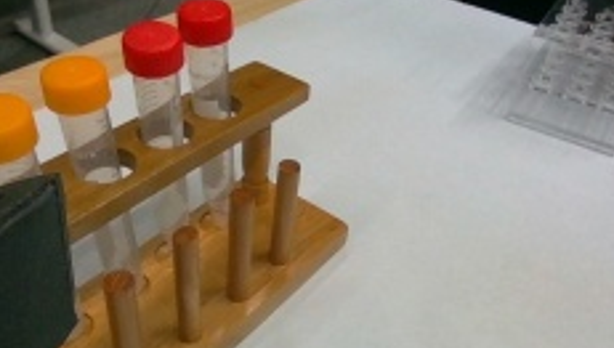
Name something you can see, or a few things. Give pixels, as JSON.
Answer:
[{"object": "wooden rack", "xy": [174, 256]}, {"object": "clear plastic rack", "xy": [594, 73]}]

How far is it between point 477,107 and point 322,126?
12.8 cm

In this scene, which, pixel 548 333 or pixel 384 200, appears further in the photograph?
pixel 384 200

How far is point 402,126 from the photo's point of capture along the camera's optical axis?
1.359 ft

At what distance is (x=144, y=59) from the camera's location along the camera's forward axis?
0.632 ft

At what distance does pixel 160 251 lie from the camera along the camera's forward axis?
0.885 feet

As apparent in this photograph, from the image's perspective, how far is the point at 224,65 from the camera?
229mm

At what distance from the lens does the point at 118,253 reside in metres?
0.235

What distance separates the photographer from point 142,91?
204 mm

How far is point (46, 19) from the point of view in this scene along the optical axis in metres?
1.731

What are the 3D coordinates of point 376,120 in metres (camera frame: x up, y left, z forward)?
(0.038, -0.050, 0.418)

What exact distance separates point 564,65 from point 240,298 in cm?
29.0

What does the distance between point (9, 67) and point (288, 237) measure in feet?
5.470

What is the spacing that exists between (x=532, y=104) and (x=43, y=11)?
164.8cm

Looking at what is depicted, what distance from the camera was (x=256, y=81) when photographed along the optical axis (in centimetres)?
27.4

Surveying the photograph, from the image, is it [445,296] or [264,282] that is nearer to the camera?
[264,282]

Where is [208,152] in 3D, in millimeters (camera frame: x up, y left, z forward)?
(9, 40, 234)

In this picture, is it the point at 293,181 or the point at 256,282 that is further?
the point at 256,282
